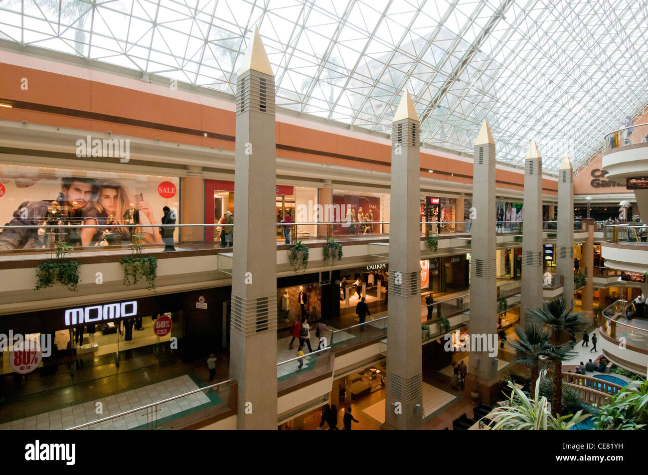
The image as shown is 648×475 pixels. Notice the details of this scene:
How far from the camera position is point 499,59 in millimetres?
27250

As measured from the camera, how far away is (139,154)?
45.2 feet

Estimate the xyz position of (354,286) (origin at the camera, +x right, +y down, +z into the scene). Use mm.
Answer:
(1916, 3103, 20953)

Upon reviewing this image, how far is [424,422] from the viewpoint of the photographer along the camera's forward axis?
1566cm

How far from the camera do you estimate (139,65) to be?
15766mm

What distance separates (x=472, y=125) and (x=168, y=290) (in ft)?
105

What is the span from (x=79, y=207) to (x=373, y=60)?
1915 cm

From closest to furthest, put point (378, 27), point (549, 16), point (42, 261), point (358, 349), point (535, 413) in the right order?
point (535, 413)
point (42, 261)
point (358, 349)
point (378, 27)
point (549, 16)

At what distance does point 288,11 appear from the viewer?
711 inches

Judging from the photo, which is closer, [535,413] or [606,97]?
[535,413]

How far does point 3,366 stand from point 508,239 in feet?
95.3

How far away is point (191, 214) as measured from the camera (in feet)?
52.0

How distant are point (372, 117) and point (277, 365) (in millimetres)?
20602

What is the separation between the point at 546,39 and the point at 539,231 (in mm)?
16781

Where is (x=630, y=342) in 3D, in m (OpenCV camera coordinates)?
(13.65, 4.69, 14.70)

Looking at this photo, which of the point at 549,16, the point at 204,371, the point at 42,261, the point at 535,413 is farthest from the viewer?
the point at 549,16

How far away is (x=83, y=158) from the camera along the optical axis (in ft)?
42.3

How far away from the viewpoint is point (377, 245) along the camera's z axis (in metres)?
16.3

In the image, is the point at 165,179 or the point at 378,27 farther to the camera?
the point at 378,27

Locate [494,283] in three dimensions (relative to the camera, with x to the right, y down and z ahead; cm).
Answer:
(1010, 272, 1958)

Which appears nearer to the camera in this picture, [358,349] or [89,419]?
[89,419]

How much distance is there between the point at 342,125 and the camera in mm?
24328

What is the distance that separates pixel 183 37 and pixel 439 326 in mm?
20130
